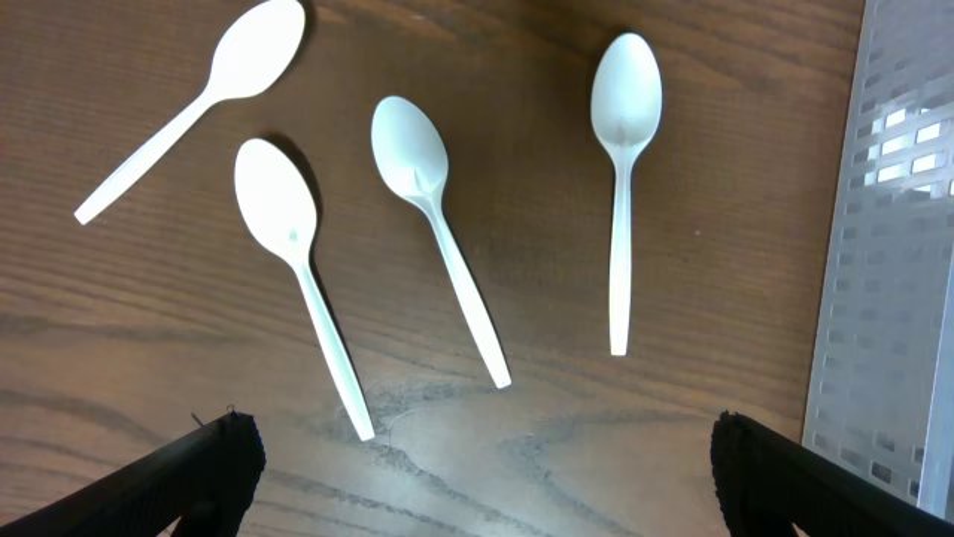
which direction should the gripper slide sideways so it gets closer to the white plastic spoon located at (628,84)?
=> Right.
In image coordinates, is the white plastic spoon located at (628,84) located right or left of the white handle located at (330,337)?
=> Right.
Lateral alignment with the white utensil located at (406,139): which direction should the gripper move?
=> Left.
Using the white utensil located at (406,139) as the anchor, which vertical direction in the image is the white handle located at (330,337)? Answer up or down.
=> Down.
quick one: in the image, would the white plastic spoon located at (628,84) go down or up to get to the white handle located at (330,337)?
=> Down.
